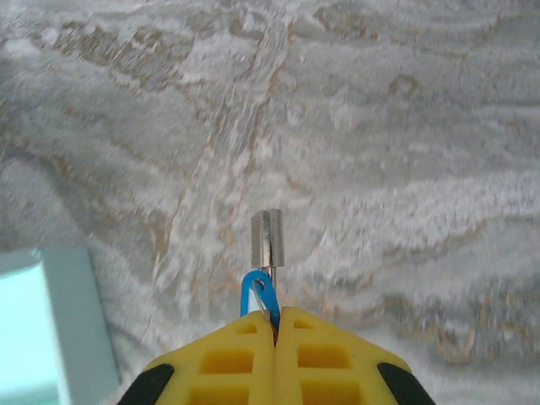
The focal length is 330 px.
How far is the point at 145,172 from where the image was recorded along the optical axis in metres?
0.228

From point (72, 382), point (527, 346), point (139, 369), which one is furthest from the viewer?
point (139, 369)

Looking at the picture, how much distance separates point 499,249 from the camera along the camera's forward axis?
166 mm

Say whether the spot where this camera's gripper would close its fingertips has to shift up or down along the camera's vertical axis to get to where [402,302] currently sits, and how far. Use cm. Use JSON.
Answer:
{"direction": "down", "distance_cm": 1.9}

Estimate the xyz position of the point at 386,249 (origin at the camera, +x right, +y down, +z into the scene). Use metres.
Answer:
(0.063, 0.026, 0.182)

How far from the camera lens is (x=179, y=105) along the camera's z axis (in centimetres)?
22.2

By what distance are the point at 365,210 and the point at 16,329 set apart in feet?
0.918

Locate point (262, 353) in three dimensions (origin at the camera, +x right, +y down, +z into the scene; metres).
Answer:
(-0.002, 0.031, 0.068)

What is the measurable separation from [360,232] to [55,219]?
0.226m

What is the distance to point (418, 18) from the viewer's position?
0.180 m

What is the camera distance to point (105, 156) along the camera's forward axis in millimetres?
239

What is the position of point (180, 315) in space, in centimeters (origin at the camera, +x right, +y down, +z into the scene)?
(-6.0, 7.4, 21.7)

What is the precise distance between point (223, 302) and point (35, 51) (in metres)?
0.249

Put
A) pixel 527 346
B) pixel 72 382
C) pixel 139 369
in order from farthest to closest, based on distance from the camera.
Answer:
pixel 139 369
pixel 72 382
pixel 527 346

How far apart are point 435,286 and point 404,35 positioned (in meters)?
0.138

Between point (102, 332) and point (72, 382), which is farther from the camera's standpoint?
point (102, 332)

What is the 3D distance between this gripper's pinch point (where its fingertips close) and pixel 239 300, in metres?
0.117

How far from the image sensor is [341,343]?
0.071 m

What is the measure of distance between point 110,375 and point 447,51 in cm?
29.2

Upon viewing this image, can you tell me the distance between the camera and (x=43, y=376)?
0.812 feet

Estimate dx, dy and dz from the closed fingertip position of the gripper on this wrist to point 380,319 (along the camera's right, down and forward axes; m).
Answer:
(0.059, 0.029, 0.088)

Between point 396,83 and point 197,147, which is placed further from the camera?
point 197,147

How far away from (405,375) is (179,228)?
182 mm

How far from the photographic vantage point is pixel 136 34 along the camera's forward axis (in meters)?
0.234

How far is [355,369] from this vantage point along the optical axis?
61 mm

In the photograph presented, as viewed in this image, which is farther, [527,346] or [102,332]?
[102,332]

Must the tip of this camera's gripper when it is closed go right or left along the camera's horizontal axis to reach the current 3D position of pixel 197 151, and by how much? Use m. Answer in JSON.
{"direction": "left", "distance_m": 0.049}
